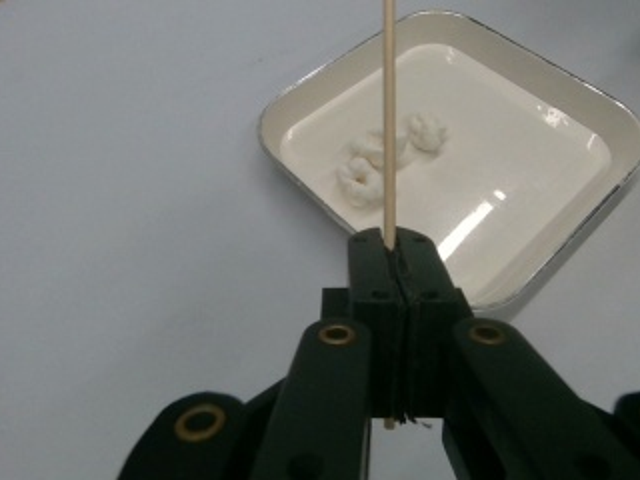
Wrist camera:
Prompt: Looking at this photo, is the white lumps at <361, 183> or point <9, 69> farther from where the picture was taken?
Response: Point <9, 69>

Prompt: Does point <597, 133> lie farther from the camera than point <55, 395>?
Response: Yes

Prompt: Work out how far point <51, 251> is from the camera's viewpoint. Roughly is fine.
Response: About 206 mm

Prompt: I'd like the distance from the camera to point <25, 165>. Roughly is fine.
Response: About 234 mm

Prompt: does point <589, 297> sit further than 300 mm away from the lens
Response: No

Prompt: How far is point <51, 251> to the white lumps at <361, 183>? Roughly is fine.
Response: About 147 mm

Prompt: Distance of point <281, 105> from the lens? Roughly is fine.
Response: About 223 mm

